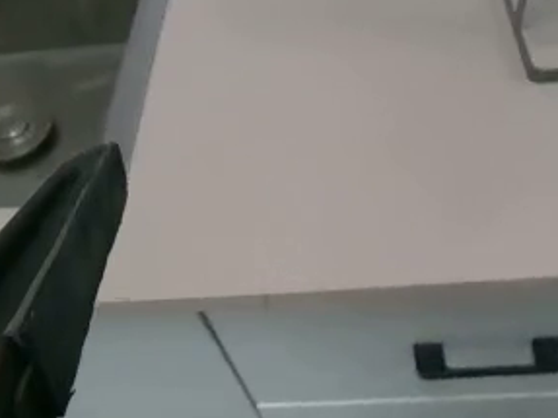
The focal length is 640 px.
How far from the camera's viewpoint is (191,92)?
15.73 inches

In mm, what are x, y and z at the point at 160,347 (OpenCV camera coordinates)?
(-72, 84, 393)

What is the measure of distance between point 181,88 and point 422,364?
24.2cm

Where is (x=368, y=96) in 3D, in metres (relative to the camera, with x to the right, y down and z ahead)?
(0.055, -0.069, 0.382)

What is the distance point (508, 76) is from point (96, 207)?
32.4 centimetres

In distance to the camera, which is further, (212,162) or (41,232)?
(212,162)

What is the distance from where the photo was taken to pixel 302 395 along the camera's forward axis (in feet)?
1.579

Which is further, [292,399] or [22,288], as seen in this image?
[292,399]

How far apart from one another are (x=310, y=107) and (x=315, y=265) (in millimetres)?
109

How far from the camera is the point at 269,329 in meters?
0.373

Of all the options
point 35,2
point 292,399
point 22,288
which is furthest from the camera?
point 35,2

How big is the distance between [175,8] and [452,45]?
19.7 centimetres

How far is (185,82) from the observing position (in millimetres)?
406

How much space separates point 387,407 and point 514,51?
0.296m

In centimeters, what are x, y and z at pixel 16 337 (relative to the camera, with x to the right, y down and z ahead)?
(-3.4, 1.7, 8.4)

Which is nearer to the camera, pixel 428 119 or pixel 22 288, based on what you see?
pixel 22 288

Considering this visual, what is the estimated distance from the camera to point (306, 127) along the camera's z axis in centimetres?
37.2

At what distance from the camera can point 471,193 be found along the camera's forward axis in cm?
33.1

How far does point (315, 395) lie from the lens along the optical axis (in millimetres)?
482

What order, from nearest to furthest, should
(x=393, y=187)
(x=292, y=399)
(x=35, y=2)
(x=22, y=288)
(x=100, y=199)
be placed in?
1. (x=22, y=288)
2. (x=100, y=199)
3. (x=393, y=187)
4. (x=292, y=399)
5. (x=35, y=2)

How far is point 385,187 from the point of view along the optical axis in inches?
13.40

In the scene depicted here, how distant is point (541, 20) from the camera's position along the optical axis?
40.1 cm

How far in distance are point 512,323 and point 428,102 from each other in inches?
5.60
